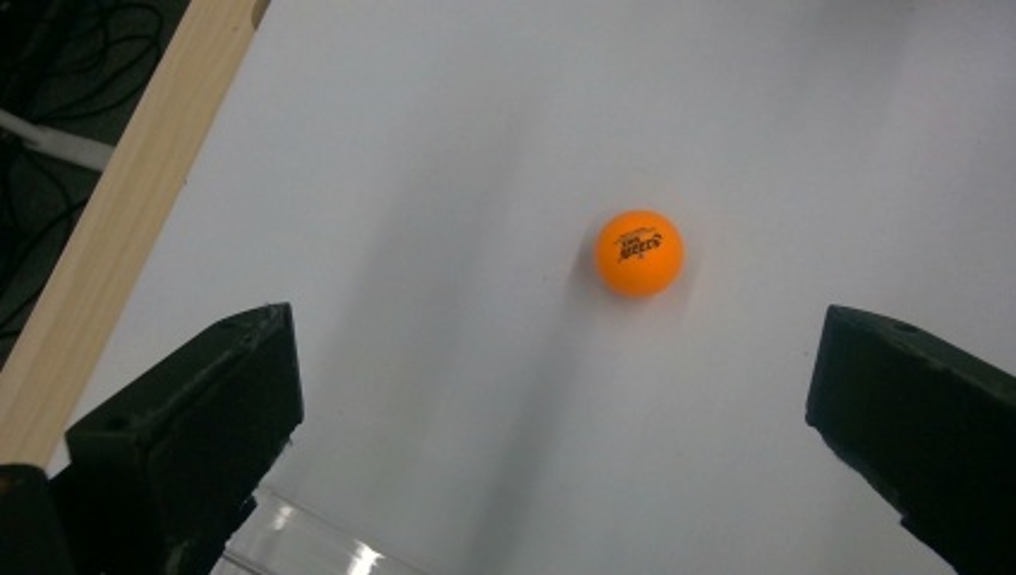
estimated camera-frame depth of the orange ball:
22 cm
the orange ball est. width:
4 cm
